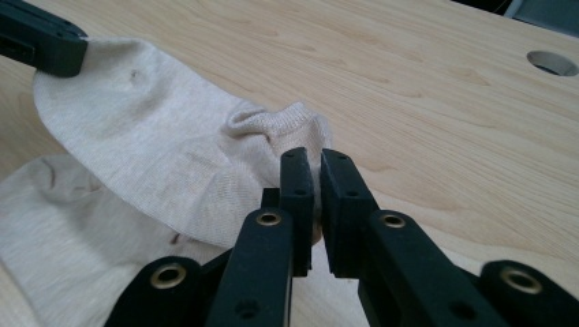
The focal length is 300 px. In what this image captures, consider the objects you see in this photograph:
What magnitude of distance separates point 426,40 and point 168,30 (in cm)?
28.9

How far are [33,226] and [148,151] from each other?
105mm

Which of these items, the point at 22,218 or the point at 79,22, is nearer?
the point at 22,218

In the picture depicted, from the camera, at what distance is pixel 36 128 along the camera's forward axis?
223mm

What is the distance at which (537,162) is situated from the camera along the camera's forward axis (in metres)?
0.224

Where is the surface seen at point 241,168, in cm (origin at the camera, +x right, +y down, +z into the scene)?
(-1.9, 0.2, 11.6)

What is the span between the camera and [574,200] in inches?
7.98

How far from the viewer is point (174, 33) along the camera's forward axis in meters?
0.320

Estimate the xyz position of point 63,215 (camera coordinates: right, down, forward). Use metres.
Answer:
(-0.136, 0.032, 0.177)

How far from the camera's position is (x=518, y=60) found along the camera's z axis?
316 mm

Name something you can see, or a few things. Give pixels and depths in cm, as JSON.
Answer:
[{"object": "sock", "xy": [164, 156], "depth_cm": 12.6}]

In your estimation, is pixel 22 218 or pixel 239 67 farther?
pixel 239 67

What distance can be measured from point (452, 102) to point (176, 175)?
24.8cm

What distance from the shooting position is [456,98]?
26.9 cm

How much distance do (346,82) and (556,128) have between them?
181 mm

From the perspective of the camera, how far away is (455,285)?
0.050 m

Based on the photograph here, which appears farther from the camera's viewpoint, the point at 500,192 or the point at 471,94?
the point at 471,94

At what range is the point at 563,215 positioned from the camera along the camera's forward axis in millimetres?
194
